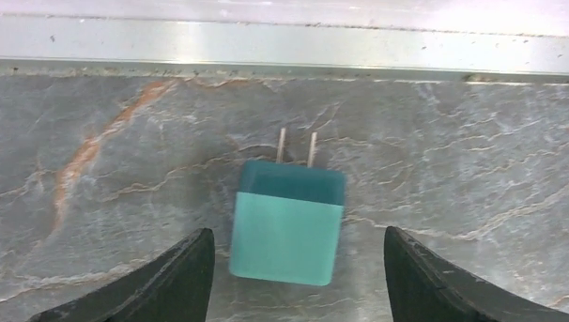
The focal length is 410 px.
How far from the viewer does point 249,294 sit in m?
0.17

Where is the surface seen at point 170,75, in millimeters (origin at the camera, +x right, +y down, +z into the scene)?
(-50, -37, 184)

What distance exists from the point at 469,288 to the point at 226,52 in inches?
5.57

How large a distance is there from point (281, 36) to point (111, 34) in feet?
0.24

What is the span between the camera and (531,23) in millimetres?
192

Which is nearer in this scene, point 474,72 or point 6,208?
point 6,208

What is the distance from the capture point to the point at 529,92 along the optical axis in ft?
0.63

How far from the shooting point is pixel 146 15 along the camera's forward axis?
18.2 centimetres

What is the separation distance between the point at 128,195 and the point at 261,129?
0.210 ft

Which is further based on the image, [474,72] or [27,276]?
[474,72]

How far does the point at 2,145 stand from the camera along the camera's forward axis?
0.18 m

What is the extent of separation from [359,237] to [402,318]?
65 mm

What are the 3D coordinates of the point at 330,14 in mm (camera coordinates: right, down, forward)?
(21, -65, 186)

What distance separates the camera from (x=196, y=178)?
179 mm

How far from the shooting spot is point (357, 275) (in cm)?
17.8

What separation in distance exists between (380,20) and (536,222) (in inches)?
4.76

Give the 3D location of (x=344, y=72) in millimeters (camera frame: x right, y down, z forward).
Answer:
(28, -40, 189)

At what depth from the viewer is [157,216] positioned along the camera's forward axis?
0.577 feet

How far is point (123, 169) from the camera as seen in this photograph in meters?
0.18

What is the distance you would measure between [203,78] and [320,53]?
54 mm
